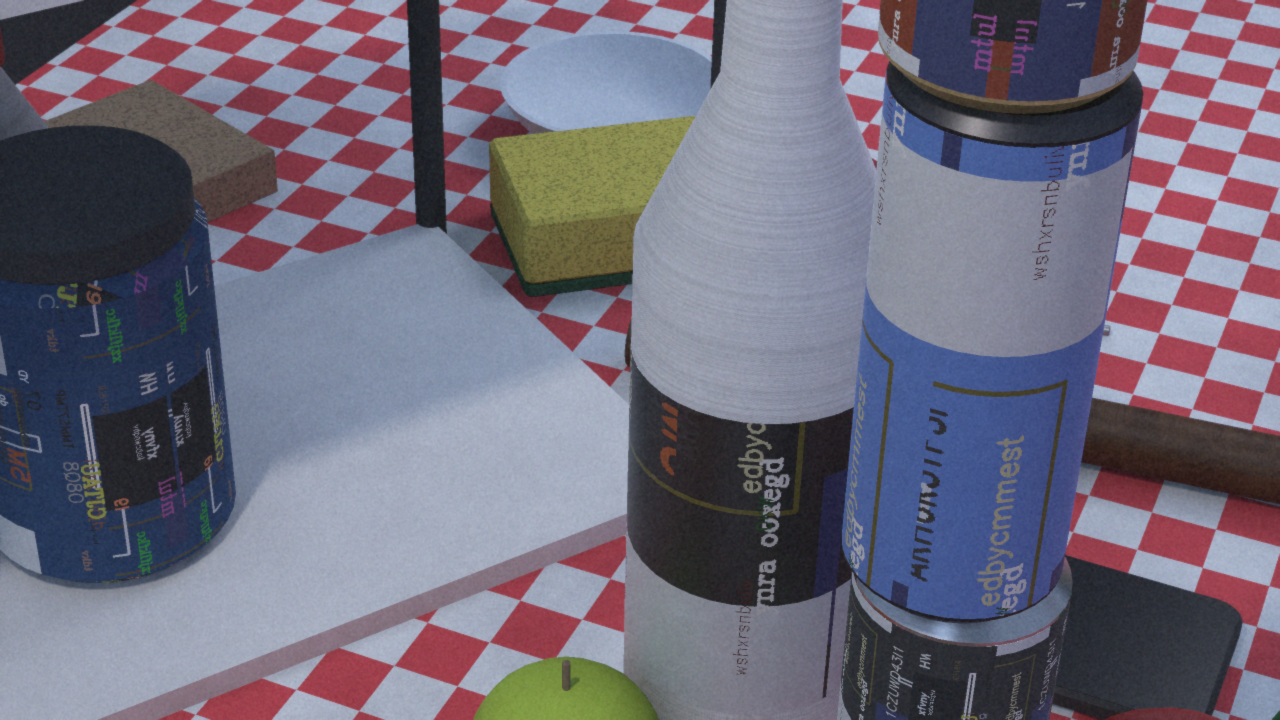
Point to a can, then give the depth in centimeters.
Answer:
(980, 345), 46.8 centimeters

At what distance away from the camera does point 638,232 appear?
619 millimetres

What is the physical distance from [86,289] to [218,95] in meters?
0.40

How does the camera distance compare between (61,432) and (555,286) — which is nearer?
(61,432)

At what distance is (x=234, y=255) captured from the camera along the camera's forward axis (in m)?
0.95

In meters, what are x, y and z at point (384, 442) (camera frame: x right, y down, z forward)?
(-0.096, 0.031, 0.833)

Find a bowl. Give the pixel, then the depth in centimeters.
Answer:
(605,81), 107.4 centimeters

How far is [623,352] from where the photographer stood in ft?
2.96

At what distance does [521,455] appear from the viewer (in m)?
0.83

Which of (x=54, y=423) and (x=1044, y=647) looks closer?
(x=1044, y=647)

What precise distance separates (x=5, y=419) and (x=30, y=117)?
4.40 inches

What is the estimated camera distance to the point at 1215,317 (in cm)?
93.2

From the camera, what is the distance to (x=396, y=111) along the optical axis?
3.490 feet

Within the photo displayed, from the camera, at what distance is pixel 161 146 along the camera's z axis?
0.74 metres

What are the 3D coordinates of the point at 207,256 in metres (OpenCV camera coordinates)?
(-0.142, -0.034, 0.730)

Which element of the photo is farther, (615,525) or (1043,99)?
(615,525)

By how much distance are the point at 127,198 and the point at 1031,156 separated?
1.180 ft

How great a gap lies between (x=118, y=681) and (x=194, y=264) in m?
0.14

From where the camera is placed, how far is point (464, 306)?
2.983ft
